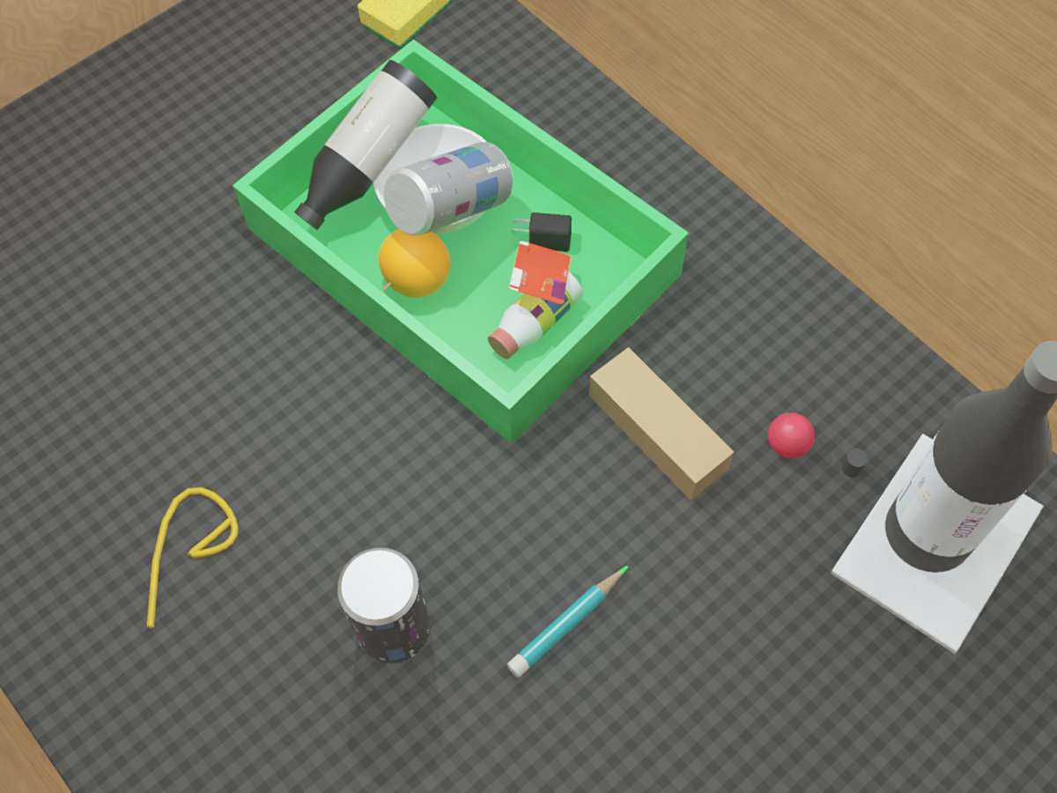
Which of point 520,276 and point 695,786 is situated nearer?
point 695,786

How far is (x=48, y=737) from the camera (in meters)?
1.075

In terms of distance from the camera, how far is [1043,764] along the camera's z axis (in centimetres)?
105.3

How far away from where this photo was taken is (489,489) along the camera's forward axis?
1177 millimetres

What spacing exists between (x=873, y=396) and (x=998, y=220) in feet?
4.024

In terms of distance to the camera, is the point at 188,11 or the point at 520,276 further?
the point at 188,11

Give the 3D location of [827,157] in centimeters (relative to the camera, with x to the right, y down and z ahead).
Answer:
(56.7, -45.3, 234.9)

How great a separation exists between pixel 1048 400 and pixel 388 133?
2.282ft

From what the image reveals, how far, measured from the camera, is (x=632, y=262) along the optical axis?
1289 mm

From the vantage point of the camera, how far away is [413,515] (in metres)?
1.165

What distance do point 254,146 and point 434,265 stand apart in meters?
0.297

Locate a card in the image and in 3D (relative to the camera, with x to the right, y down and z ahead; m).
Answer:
[540,272], at (0.012, -0.122, 1.218)

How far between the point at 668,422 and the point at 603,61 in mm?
1478

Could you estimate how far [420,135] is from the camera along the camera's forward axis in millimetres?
1321

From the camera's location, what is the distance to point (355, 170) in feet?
4.061

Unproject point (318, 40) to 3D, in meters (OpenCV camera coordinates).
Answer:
(-0.244, -0.414, 1.440)

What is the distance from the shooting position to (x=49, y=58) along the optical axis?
139.9 cm

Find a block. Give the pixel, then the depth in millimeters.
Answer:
[660,423], 1161 millimeters

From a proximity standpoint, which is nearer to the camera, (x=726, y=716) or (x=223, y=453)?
(x=726, y=716)
